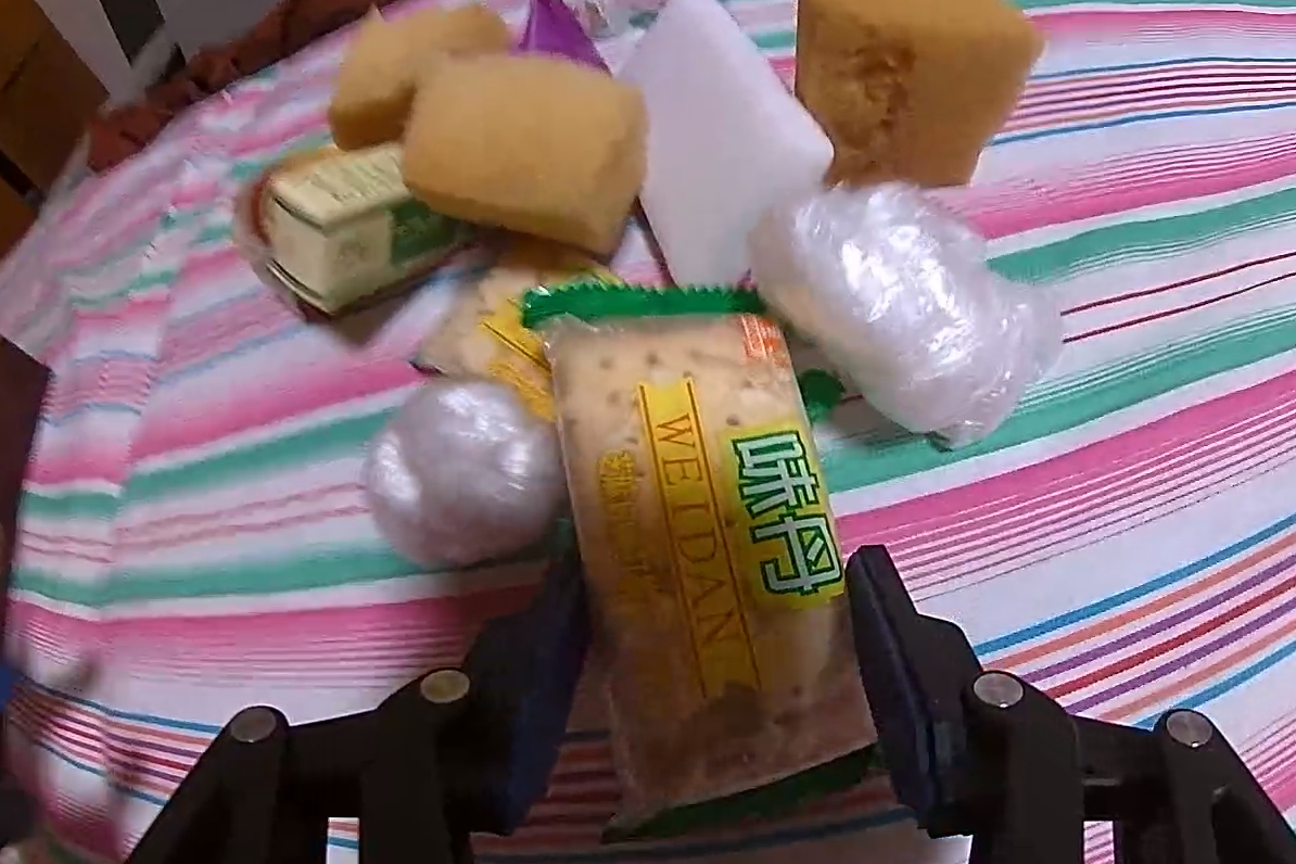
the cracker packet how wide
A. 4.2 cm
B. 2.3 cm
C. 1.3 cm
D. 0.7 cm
A.

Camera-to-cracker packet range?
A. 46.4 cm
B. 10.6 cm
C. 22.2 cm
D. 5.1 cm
B.

